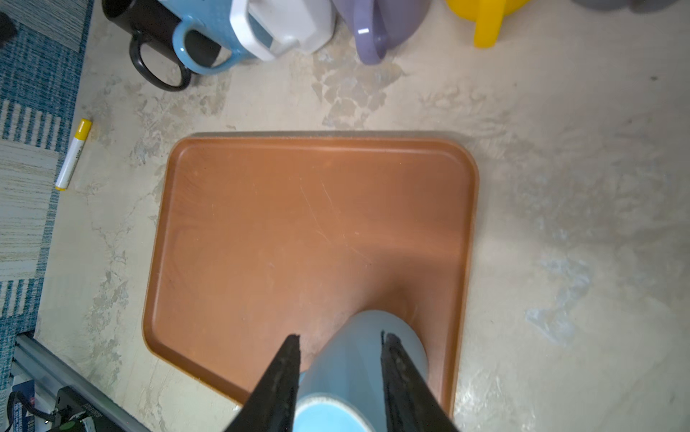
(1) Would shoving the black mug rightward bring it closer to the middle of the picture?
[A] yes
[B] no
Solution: A
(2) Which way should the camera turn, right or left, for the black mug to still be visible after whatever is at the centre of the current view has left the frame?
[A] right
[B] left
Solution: B
